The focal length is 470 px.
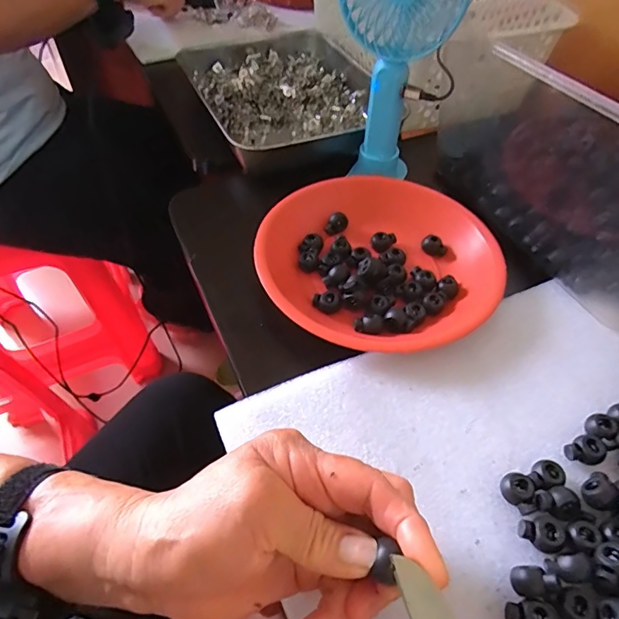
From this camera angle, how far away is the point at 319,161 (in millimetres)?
479

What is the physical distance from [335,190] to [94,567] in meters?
0.338

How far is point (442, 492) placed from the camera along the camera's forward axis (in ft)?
0.886

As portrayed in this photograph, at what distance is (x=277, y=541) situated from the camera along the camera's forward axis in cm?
19.8

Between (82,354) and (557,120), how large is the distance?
3.186 feet

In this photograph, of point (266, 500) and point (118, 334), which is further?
point (118, 334)

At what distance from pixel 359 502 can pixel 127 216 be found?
0.667 meters

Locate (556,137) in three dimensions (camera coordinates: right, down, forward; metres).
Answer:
(0.236, -0.164, 0.445)

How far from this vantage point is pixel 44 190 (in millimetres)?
704

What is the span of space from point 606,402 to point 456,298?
12.3 cm

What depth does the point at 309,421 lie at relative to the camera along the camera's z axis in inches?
11.62

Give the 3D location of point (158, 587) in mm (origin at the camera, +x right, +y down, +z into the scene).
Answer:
(-65, 120, 201)

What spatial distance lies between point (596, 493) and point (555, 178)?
277 mm

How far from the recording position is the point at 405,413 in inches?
11.84

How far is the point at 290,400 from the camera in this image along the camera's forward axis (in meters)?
0.304

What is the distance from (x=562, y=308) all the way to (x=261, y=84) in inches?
16.42

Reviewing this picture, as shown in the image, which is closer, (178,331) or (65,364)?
(65,364)

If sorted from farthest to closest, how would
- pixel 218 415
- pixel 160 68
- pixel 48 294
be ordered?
pixel 48 294 > pixel 160 68 > pixel 218 415

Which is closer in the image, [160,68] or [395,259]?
[395,259]

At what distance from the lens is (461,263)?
39.4 cm

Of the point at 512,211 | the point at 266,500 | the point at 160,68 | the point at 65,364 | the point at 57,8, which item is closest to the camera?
the point at 266,500

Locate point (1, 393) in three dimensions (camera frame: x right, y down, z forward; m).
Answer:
(-0.634, 0.172, 0.960)

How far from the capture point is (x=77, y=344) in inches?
39.64
